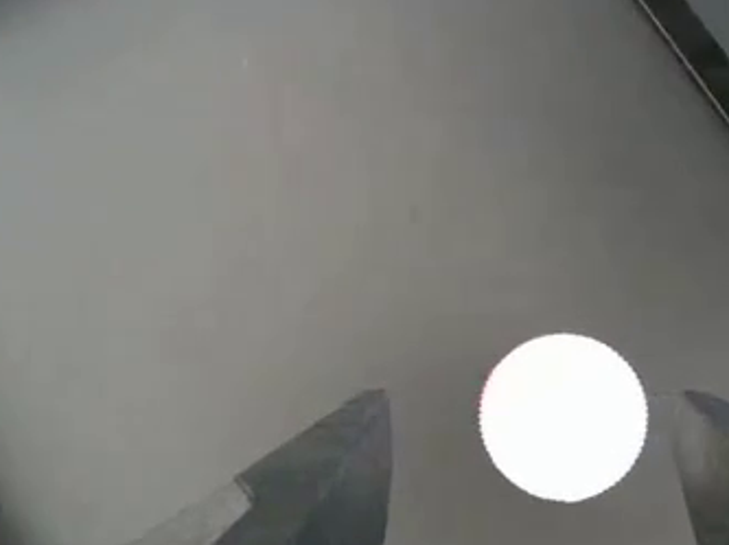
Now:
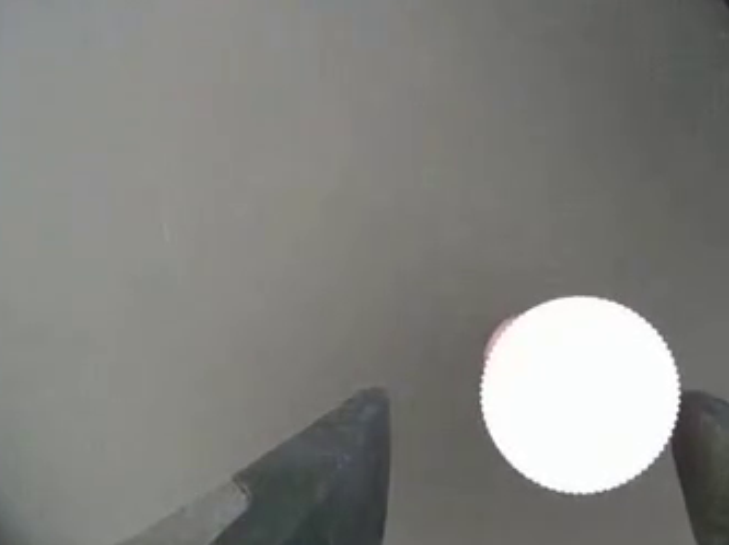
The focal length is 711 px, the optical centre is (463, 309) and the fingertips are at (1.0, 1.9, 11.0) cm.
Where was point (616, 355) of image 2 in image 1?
[594, 385]
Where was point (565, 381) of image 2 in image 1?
[552, 398]
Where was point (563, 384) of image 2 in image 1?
[550, 400]
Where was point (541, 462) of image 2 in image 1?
[535, 474]
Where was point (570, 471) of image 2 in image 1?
[560, 481]
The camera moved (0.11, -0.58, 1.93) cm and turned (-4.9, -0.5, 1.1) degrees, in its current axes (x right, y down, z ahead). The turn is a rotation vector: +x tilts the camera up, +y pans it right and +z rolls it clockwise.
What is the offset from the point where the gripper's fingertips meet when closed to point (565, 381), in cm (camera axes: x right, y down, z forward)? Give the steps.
In image 1: (552, 398)
Lens distortion: small
Corrected for the turn = (552, 398) rotated by (4.9, 0.5, -1.1) degrees = (559, 335)
Disparity in y = 335 - 381 = -46 px
Pixels from centre = 335 - 309 = 26 px
Depth = (focal length * move down - pixels from centre * move ahead) / disparity = (711 * (-0.58) - 26 * 1.93) / (-46) = (-412.38 - 50.18) / (-46) = -462.56 / (-46) = 10.1 cm
Right of the camera = (x - centre x) * depth / focal length = (565 - 463) * 10.1 / 711 = 1.4 cm
Down from the camera = (y - centre y) * depth / focal length = (381 - 309) * 10.1 / 711 = 1.0 cm
Offset = (right, down, depth) - fingertips = (1.4, 1.0, 10.1) - (1.0, 1.9, 11.0) = (0.4, -0.9, -0.9) cm
Would closing now pinch that exact spot? maybe
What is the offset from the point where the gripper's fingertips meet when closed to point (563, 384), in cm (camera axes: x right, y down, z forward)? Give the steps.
In image 1: (550, 400)
Lens distortion: small
Corrected for the turn = (550, 400) rotated by (4.9, 0.5, -1.1) degrees = (557, 337)
Disparity in y = 337 - 384 = -47 px
Pixels from centre = 337 - 309 = 28 px
Depth = (focal length * move down - pixels from centre * move ahead) / disparity = (711 * (-0.58) - 28 * 1.93) / (-47) = (-412.38 - 54.04) / (-47) = -466.42 / (-47) = 9.9 cm
Right of the camera = (x - centre x) * depth / focal length = (563 - 463) * 9.9 / 711 = 1.4 cm
Down from the camera = (y - centre y) * depth / focal length = (384 - 309) * 9.9 / 711 = 1.0 cm
Offset = (right, down, depth) - fingertips = (1.4, 1.0, 9.9) - (1.0, 1.9, 11.0) = (0.4, -0.9, -1.1) cm
Would closing now pinch that exact spot? maybe
